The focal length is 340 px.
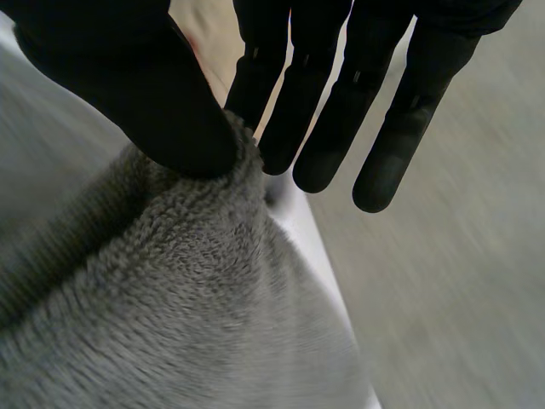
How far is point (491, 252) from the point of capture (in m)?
0.579

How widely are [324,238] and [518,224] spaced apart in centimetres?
35.6

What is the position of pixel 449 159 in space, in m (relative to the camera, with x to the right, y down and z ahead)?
(0.364, -0.085, 0.676)

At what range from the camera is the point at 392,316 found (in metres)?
0.620

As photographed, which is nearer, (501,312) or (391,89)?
(501,312)

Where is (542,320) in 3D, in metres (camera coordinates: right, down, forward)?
(0.420, 0.183, 0.511)

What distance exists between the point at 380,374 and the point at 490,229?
1.063 feet

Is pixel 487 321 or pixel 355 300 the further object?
pixel 355 300

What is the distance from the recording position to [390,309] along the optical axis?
62.6 cm

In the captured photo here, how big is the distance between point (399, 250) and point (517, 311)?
205mm

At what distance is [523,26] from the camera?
2.311 feet

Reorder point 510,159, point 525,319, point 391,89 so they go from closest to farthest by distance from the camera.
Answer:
1. point 525,319
2. point 510,159
3. point 391,89

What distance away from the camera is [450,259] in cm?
60.7

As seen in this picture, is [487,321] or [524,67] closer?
[487,321]

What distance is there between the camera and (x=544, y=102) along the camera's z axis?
62.7cm

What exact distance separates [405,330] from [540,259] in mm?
246

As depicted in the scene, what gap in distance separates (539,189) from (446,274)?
0.708ft

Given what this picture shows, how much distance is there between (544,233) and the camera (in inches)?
21.70

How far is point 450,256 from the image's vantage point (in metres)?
0.609

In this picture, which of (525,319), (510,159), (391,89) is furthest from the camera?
(391,89)

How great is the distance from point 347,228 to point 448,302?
9.35 inches

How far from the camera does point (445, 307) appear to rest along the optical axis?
583 mm

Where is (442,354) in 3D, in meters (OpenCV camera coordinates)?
(0.291, 0.256, 0.559)
